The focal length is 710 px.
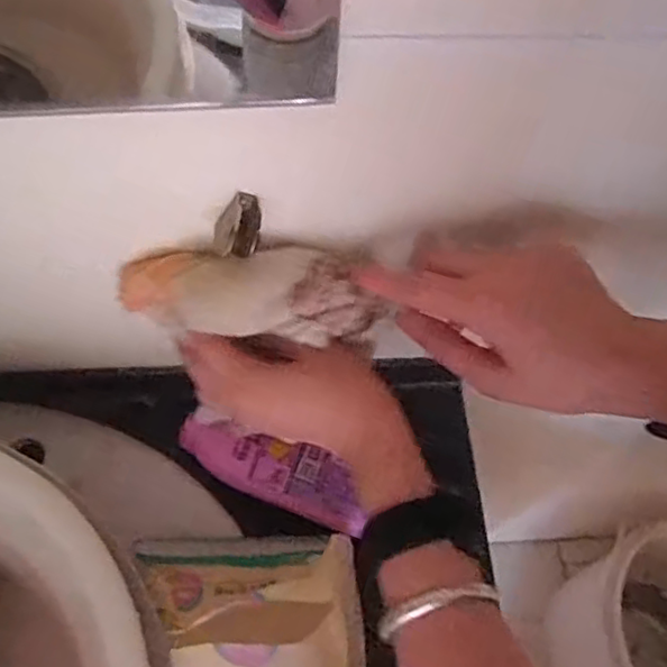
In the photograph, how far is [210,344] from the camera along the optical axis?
0.386 m

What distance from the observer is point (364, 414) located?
0.384 m

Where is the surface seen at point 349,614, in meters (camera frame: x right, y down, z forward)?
(0.009, 0.177, 0.452)

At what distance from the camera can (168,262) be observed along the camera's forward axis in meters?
0.386

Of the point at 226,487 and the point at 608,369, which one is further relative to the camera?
the point at 226,487

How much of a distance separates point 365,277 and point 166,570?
0.246 meters

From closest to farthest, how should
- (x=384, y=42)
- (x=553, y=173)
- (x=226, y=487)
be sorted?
(x=384, y=42)
(x=553, y=173)
(x=226, y=487)

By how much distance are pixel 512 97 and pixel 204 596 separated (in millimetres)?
356

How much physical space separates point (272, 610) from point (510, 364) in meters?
0.208

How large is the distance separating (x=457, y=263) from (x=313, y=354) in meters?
0.090

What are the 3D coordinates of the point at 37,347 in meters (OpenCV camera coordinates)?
(-0.219, 0.010, 0.516)

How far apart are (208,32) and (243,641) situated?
581mm

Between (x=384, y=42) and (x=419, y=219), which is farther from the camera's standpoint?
(x=419, y=219)

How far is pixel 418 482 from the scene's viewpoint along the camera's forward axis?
1.239ft

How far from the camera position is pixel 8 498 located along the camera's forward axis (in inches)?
15.81

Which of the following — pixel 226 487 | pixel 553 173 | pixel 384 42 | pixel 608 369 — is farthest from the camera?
pixel 226 487

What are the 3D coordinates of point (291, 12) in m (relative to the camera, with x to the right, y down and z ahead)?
(-0.036, -0.267, 0.583)

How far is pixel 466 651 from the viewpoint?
1.119 feet

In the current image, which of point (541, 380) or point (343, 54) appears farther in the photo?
point (541, 380)

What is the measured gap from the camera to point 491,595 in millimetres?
338

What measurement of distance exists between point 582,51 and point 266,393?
0.729 ft

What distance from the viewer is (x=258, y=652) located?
16.61 inches

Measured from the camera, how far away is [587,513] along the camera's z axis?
4.400 feet
